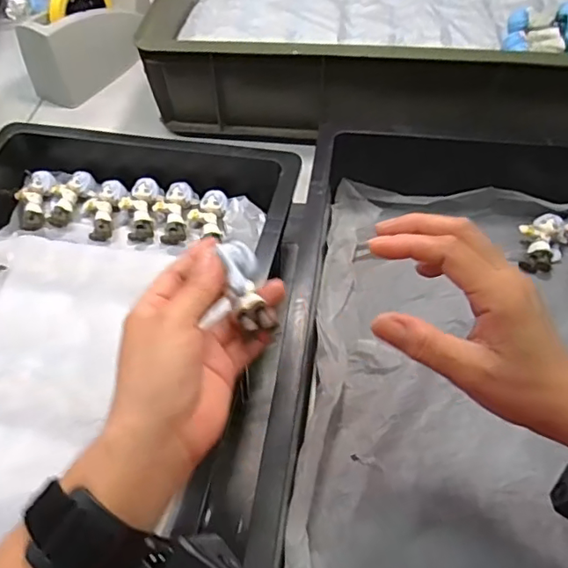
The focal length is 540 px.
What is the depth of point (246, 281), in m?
0.309
